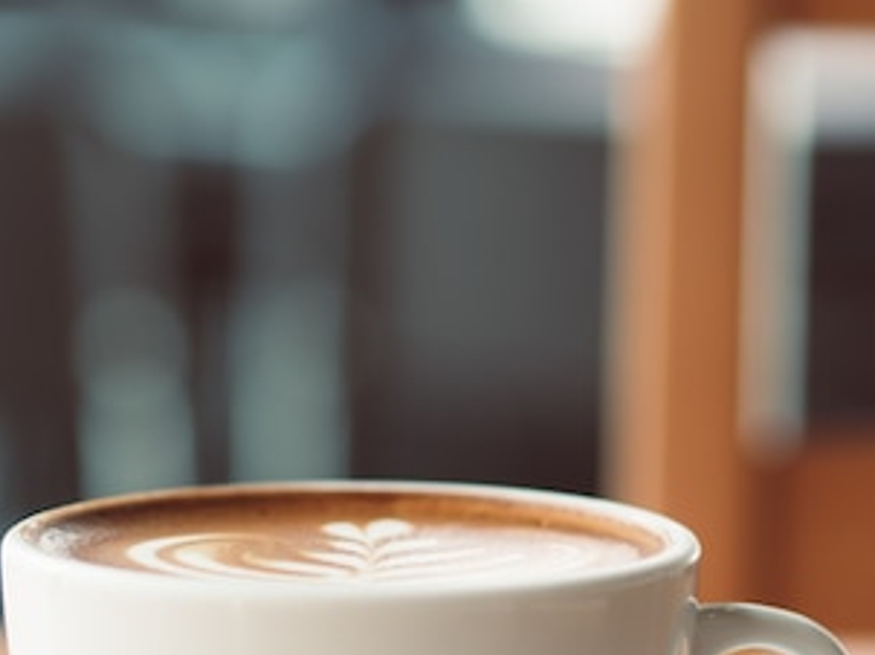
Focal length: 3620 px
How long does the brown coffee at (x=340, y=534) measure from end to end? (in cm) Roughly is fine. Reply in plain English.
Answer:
At its longest, the brown coffee at (x=340, y=534) measures roughly 9 cm.
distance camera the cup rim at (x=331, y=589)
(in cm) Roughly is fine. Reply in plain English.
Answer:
From the viewpoint of this photo, the cup rim at (x=331, y=589) is 48 cm away.
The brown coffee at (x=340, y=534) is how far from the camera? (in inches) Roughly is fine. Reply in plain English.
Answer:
The brown coffee at (x=340, y=534) lies at roughly 22 in from the camera.
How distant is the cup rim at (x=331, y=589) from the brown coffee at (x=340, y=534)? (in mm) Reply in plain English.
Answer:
The actual distance between the brown coffee at (x=340, y=534) and the cup rim at (x=331, y=589) is close to 72 mm.
